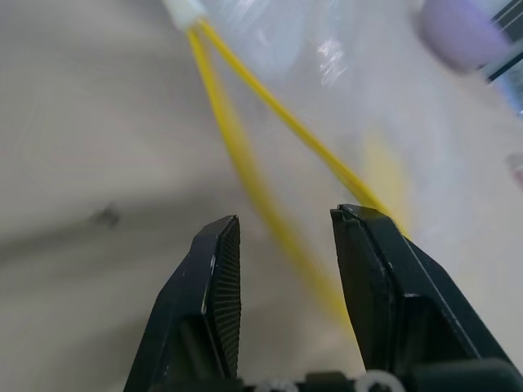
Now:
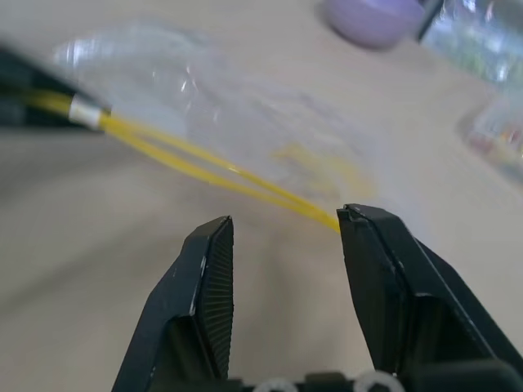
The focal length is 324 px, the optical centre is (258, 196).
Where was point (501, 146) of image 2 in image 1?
out of view
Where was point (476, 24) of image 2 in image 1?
out of view
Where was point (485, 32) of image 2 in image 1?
out of view
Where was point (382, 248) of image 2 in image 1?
on the gripper
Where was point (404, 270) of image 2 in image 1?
on the gripper
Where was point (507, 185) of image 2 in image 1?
out of view
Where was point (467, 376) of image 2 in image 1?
on the gripper
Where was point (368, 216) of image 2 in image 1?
on the gripper
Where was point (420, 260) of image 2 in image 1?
on the gripper
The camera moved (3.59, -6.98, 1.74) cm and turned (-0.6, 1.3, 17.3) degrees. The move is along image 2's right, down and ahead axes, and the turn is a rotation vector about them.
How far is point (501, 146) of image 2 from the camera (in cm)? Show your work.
In image 1: out of view, so can't triangulate
Depth: about 31.9 cm
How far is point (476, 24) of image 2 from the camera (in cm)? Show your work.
In image 1: out of view, so can't triangulate
Depth: about 58.4 cm
